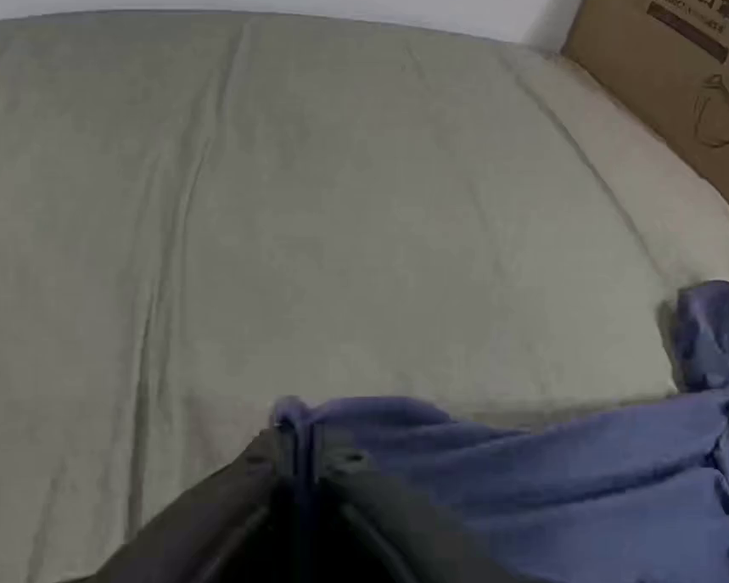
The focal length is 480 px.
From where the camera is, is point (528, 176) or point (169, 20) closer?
point (528, 176)

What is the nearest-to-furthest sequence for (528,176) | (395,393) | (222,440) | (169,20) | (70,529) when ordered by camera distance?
(70,529)
(222,440)
(395,393)
(528,176)
(169,20)

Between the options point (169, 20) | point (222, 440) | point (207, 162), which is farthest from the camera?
point (169, 20)

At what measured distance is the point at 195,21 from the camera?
64.9 cm

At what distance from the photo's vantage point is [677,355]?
1.314ft

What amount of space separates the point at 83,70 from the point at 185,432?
0.49 m

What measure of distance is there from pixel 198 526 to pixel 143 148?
423mm

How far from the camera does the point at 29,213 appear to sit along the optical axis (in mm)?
325

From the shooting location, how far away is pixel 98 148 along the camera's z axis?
15.62 inches

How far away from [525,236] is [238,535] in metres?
0.43

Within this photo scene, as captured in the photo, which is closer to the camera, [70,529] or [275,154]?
[70,529]

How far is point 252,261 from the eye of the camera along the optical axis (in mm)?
354

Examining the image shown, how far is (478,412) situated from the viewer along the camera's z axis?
1.039 ft

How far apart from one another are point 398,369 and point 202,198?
8.46 inches

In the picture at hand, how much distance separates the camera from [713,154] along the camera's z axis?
2.398 ft

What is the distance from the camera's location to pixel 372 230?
1.342 ft

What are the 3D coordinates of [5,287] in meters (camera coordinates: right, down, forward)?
(-0.251, 0.004, 0.277)

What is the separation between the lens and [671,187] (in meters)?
0.66

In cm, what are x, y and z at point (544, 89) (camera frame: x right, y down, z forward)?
(33.1, -34.9, 77.9)

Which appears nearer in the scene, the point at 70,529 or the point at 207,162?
the point at 70,529

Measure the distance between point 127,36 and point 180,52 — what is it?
0.11 m

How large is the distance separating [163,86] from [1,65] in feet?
0.82

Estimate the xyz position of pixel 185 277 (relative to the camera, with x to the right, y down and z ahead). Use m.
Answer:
(-0.127, -0.009, 0.328)
